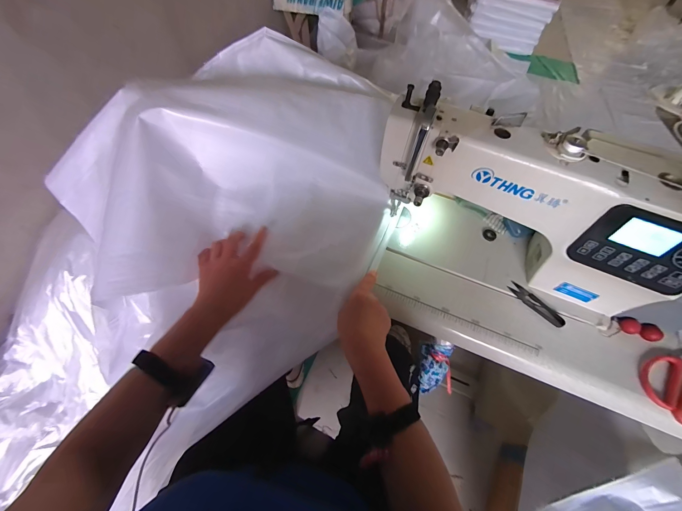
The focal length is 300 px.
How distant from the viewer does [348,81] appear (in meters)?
0.64

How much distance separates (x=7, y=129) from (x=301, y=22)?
1801 millimetres

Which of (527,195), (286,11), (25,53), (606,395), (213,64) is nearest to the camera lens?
(527,195)

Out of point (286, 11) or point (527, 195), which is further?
point (286, 11)

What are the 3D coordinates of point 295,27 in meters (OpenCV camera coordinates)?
(-0.311, -1.572, 2.037)

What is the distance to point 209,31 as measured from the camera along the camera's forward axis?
5.128ft

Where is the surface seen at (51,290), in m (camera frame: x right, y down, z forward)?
(-0.948, 0.115, 0.966)

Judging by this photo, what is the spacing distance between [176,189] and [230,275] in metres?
0.15

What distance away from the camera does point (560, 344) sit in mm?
484

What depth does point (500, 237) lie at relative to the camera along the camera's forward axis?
588 millimetres

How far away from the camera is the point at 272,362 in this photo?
0.51 m

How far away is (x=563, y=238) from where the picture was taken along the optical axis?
0.42m

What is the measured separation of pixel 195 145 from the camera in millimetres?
461

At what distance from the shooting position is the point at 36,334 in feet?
3.20

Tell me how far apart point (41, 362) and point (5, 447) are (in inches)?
12.08

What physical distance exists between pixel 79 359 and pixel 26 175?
67.0 cm

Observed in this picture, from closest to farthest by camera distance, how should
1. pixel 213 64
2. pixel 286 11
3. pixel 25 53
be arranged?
1. pixel 213 64
2. pixel 25 53
3. pixel 286 11

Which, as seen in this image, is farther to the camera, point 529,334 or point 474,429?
point 474,429

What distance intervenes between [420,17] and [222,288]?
55.84 inches

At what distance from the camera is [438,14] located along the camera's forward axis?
1.19 meters

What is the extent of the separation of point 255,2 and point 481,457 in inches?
99.60

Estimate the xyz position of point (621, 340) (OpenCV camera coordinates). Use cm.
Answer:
(47.0, 14.2, 49.5)

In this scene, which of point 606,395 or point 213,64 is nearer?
point 606,395
